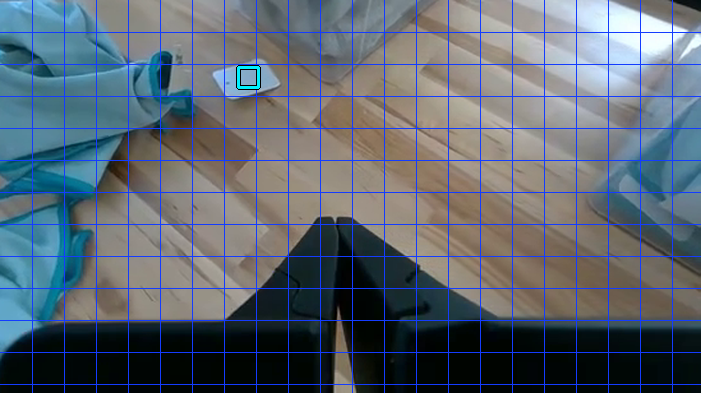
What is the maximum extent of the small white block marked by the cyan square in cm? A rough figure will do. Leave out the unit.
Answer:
5
